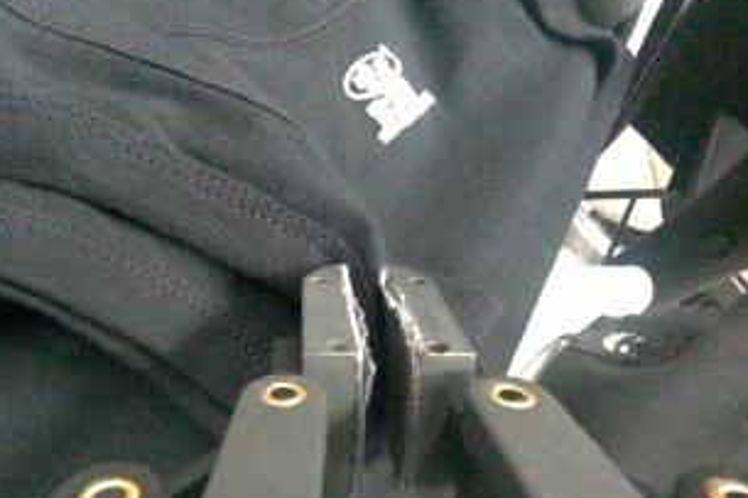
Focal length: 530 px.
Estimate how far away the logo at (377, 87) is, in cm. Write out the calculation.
Real size ~ 2.3 cm
Edges: (354, 62), (411, 123)
Size in the image = sqrt((411 - 354)**2 + (123 - 62)**2) = 83 px
Distance = focal length * real size / size in the image = 530 * 2.3 / 83 = 14.7 cm
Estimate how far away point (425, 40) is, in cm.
16.6
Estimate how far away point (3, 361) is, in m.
0.087
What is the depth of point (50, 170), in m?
0.087
